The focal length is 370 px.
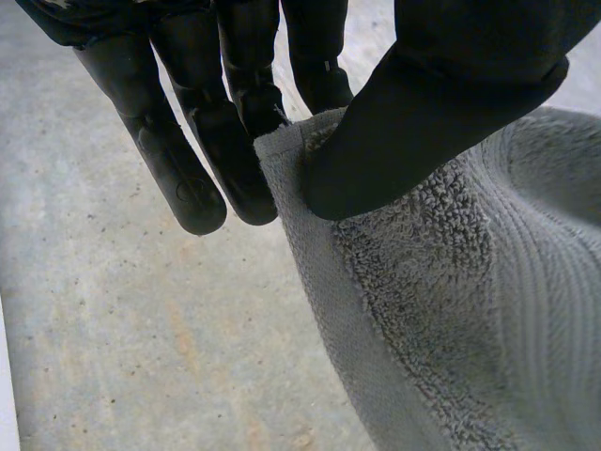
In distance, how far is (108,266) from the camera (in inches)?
22.08

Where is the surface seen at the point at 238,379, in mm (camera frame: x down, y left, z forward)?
(201, 84, 489)

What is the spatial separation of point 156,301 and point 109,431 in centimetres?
17.1

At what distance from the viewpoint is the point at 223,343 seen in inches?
20.06

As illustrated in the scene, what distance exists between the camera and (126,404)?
475mm

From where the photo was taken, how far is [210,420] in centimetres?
46.9

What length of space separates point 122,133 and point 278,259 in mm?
394

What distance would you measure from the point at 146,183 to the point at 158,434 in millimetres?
389

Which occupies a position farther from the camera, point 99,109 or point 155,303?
point 99,109

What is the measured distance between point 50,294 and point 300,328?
373 mm

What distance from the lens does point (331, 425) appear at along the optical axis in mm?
471

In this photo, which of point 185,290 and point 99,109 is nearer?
point 185,290

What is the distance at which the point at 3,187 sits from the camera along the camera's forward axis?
62.1cm

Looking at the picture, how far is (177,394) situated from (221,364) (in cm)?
6.7

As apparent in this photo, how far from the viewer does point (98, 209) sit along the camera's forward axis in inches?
24.00

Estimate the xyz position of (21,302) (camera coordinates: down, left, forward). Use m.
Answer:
(0.107, 0.408, 0.532)

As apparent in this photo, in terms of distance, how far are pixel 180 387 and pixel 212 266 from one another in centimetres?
17.3

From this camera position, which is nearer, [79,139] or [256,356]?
[256,356]

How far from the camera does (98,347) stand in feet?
1.656

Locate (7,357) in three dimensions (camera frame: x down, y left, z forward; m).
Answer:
(0.175, 0.398, 0.496)

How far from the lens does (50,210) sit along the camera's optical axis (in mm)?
605
